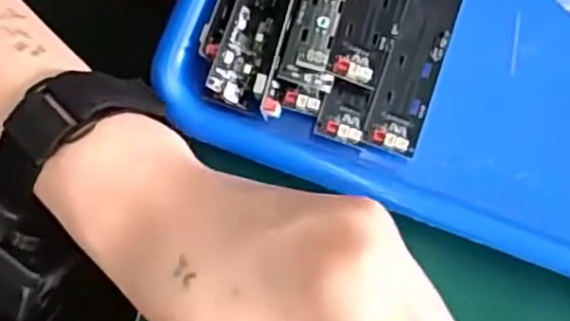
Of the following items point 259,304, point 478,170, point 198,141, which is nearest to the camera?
point 259,304

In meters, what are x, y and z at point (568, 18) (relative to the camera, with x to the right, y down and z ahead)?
(0.128, -0.065, 0.335)

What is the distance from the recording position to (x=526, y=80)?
1.087 feet

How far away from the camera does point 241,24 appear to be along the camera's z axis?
30.1 cm

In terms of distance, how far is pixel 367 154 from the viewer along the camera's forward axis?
0.313 meters

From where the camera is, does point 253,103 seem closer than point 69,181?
No

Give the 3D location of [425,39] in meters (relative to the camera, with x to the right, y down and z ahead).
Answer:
(0.062, -0.054, 0.322)

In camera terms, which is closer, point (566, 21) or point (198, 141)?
point (198, 141)

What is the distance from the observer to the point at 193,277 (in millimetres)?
230

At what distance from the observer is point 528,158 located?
0.325 m

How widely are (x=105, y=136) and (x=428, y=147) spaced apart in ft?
0.460

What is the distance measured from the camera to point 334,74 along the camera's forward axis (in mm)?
306

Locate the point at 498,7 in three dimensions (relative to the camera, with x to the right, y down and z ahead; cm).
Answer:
(9.6, -6.9, 32.9)

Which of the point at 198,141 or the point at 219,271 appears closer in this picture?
the point at 219,271

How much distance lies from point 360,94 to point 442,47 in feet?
0.136

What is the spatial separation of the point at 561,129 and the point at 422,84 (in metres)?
0.066

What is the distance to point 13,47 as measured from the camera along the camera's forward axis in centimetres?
26.0

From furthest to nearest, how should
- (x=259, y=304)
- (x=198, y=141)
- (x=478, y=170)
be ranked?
(x=478, y=170), (x=198, y=141), (x=259, y=304)

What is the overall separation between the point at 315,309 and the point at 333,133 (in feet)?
0.342

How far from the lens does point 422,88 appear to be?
1.049 ft

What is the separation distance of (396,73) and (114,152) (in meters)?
0.133

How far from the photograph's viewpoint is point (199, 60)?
0.981ft

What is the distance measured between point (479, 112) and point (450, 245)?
0.060 meters
